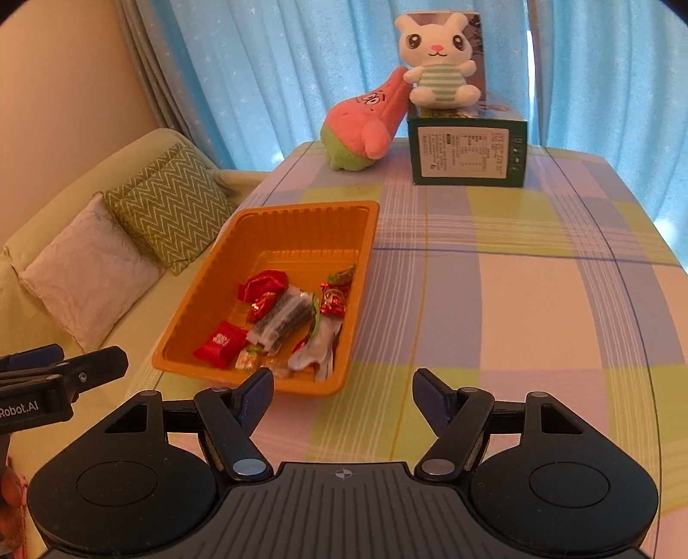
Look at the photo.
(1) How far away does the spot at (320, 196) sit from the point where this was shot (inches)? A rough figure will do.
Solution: That's 23 in.
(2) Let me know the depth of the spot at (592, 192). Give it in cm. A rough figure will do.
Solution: That's 45 cm.
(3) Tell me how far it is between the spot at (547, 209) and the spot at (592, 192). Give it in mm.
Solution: About 150 mm.
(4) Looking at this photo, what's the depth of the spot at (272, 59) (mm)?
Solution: About 840 mm from the camera.
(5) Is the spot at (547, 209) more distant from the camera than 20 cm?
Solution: Yes
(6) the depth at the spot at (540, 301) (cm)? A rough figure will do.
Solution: I'd say 34 cm.
